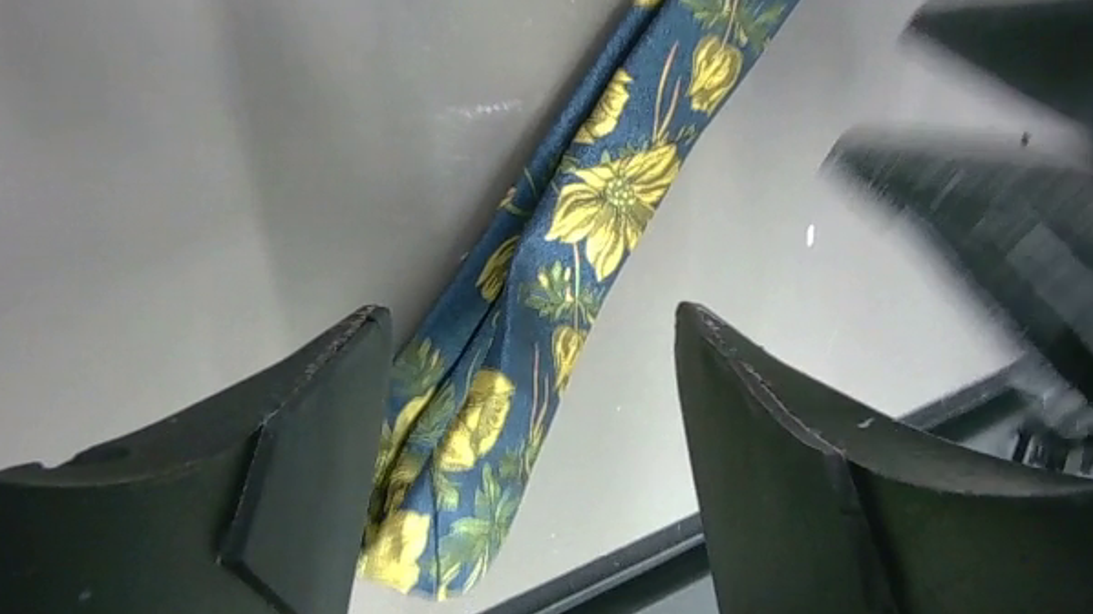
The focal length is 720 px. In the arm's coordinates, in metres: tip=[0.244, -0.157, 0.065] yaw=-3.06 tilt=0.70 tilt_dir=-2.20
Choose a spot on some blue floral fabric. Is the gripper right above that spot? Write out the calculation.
Blue floral fabric: pixel (483, 373)
Where the gripper would land: (435, 236)
Offset right in the picture ≈ 0.002 m
Offset up in the picture ≈ -0.029 m
Picture right, in the arm's axes = (cos(yaw), sin(yaw)) = (cos(-3.06), sin(-3.06)) = (-0.997, -0.082)
Picture up, in the arm's axes = (-sin(yaw), cos(yaw)) = (0.082, -0.997)
Move = offset right × picture right + offset up × picture up = 0.002 × (-0.997, -0.082) + (-0.029) × (0.082, -0.997) = (-0.004, 0.029) m
New position = tip + move = (0.244, -0.157) + (-0.004, 0.029) = (0.240, -0.128) m
Length of the move = √((-0.004)² + 0.029²) = 0.029 m
Lined up (within 0.02 m)? 0.029 ≥ 0.02, so no
